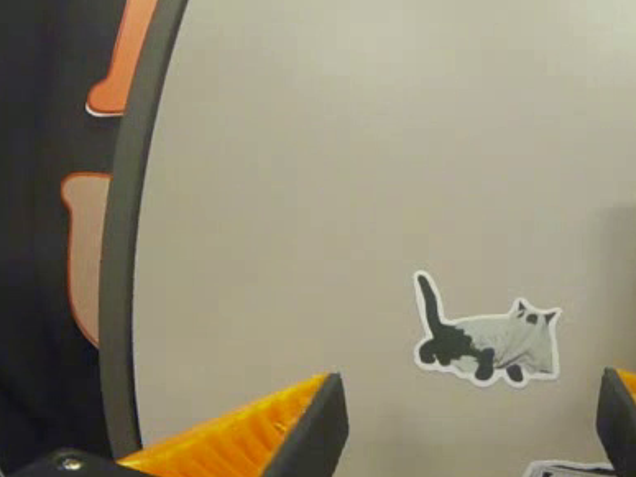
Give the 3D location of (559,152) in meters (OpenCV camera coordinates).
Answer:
(0.100, -0.039, 0.199)

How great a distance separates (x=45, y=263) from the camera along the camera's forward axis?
2.414 ft

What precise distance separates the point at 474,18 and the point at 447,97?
47 mm

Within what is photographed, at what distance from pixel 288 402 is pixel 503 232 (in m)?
0.11

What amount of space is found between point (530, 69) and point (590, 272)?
10.4 centimetres

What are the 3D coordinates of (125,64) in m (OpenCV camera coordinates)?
(-0.308, -0.271, 0.727)

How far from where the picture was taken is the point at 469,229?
0.674 ft

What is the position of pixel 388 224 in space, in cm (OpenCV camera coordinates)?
(2.9, -0.6, 21.3)

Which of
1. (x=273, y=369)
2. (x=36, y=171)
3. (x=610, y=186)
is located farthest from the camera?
(x=36, y=171)

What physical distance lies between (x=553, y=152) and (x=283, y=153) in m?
0.12

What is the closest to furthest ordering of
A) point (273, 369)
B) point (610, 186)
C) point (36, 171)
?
point (610, 186) → point (273, 369) → point (36, 171)

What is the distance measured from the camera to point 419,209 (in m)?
0.21

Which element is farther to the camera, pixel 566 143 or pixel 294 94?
pixel 294 94

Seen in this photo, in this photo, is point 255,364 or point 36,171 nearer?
point 255,364

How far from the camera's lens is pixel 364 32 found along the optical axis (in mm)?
221

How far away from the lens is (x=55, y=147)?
73.3 centimetres

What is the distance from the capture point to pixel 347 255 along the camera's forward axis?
0.21 metres

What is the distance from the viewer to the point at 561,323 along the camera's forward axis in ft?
0.64

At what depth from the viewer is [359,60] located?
0.22 meters

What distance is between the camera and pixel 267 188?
0.737ft

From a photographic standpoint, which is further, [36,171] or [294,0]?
[36,171]

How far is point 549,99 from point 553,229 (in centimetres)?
6.5

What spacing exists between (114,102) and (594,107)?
0.70 metres
